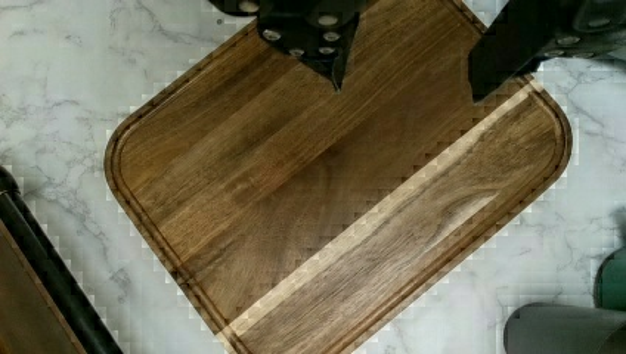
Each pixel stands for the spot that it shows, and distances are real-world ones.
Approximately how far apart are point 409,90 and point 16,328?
403 millimetres

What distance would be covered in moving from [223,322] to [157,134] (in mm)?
194

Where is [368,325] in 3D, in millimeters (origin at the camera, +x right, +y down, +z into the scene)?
(45, 141, 421)

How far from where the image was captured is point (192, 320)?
439mm

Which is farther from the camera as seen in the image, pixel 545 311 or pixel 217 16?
pixel 217 16

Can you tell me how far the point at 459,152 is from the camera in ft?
1.447

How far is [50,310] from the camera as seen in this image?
417 mm

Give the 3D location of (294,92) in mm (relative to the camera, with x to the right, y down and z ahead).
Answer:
(-25, -80, 454)

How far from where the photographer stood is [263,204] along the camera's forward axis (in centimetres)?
43.9

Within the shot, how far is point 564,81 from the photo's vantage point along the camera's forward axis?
457 millimetres

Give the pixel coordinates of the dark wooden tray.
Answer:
(332, 192)

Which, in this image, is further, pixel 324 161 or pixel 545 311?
pixel 324 161

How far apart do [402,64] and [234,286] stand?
27.2 centimetres

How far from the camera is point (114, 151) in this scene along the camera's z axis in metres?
0.461

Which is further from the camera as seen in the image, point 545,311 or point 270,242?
point 270,242

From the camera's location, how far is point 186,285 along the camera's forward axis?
431 mm

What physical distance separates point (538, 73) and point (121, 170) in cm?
42.7

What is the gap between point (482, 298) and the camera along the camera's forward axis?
0.433 m
